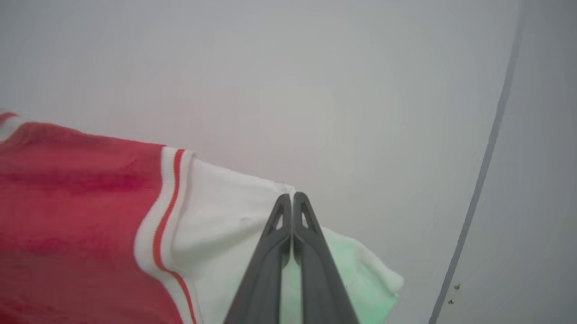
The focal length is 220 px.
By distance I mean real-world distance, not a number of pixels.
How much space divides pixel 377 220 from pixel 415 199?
5.8 cm

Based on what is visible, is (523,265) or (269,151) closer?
(269,151)

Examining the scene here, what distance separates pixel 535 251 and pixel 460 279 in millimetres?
158

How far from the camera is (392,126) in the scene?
10.97 inches

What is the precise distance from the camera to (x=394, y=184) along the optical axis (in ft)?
0.954

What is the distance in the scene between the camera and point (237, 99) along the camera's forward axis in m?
0.246

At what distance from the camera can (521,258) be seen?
385 mm

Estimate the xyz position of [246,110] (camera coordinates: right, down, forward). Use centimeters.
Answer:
(-4.5, -5.7, 24.9)

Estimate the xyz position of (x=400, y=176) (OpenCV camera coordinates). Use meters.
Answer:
(0.147, 0.020, 0.290)

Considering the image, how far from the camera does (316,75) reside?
257 mm

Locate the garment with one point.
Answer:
(67, 202)

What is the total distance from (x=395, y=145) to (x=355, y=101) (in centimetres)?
7.7

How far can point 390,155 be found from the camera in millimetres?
284

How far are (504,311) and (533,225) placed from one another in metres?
0.195

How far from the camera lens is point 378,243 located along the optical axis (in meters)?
0.313

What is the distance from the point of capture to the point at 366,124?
0.274 meters

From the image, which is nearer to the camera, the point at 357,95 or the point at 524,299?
the point at 357,95
